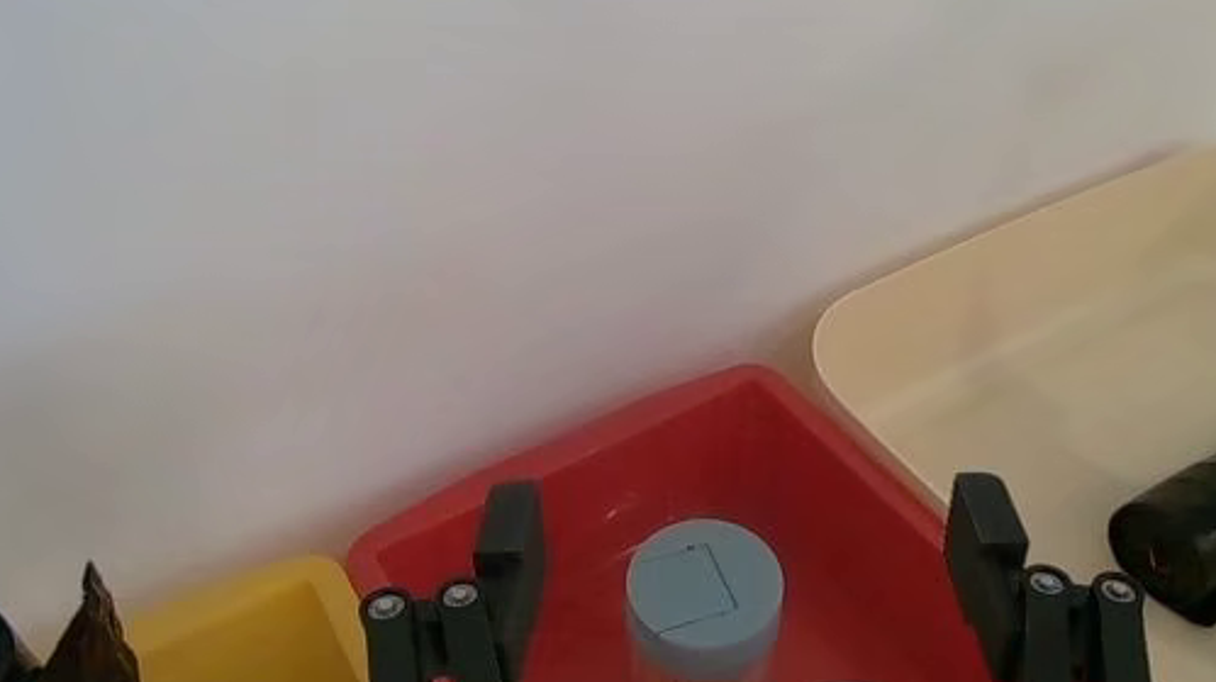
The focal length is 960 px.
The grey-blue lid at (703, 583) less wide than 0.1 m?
yep
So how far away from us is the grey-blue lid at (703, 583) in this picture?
~12.0 in
